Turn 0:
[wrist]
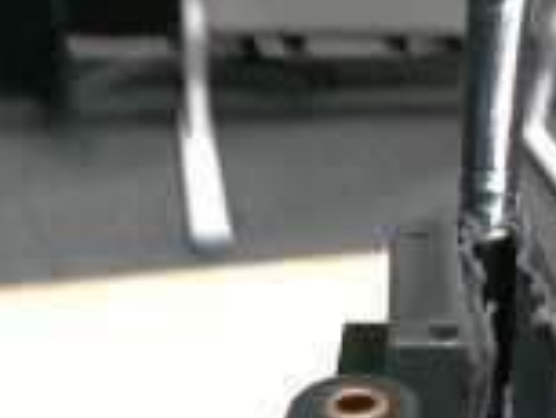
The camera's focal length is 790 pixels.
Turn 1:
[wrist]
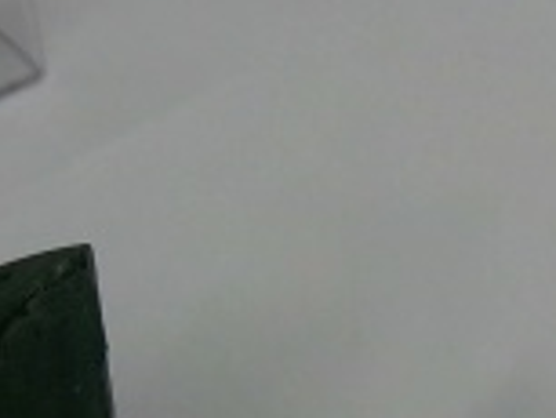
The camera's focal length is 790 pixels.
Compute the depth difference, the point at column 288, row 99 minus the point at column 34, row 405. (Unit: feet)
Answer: ~0.6 ft
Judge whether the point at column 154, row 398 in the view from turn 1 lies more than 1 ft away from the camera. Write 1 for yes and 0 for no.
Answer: 0
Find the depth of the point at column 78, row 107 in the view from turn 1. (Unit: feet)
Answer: ~0.8 ft
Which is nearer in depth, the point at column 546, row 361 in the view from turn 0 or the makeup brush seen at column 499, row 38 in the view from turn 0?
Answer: the point at column 546, row 361 in the view from turn 0
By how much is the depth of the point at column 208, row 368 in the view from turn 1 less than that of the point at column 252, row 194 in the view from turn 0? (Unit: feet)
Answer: 4.4 ft
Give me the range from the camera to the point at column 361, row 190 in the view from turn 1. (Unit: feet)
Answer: ~0.8 ft
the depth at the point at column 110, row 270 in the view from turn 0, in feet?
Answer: ~4.5 ft
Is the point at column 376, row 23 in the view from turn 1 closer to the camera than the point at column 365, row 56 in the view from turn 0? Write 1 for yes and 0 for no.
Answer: 1
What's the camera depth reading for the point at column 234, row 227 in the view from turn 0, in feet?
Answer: ~4.8 ft
